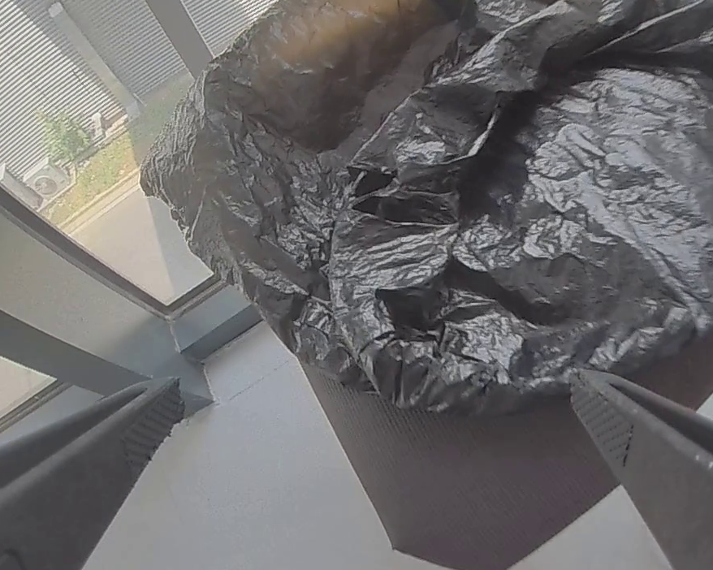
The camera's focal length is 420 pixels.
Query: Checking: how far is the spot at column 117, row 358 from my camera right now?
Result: approx. 0.492 m
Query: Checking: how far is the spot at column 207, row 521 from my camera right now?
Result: approx. 0.631 m
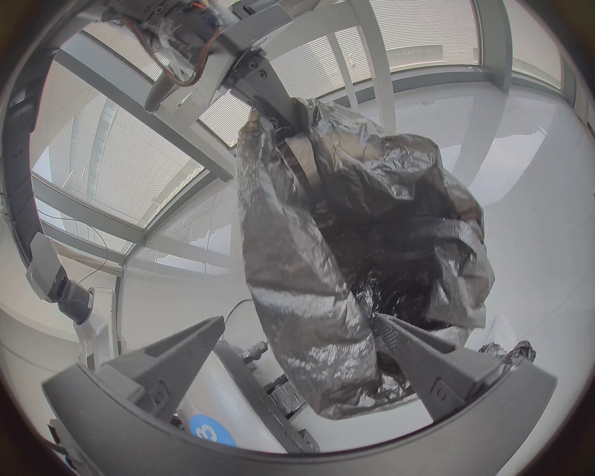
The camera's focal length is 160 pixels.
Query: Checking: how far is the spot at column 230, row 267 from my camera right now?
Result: approx. 0.553 m
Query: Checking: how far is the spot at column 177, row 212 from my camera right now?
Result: approx. 1.011 m
